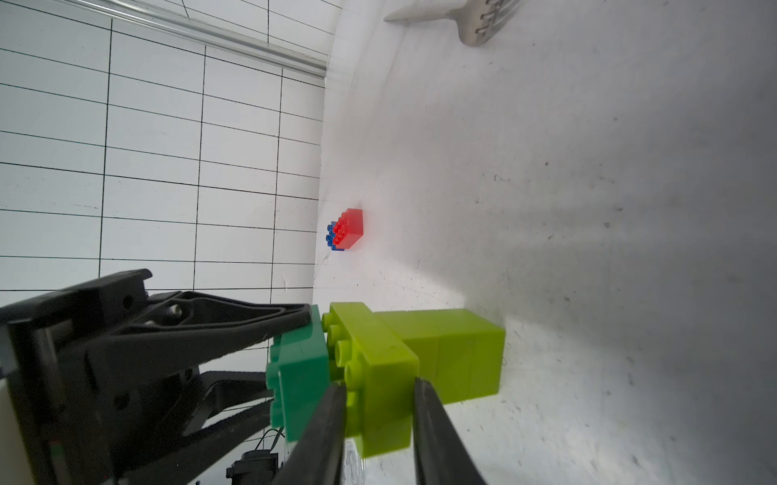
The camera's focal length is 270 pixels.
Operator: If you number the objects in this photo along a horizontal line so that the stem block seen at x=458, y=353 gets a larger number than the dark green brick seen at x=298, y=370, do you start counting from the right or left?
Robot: Left.
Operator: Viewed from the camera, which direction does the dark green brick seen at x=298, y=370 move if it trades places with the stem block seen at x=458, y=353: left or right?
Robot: Right.
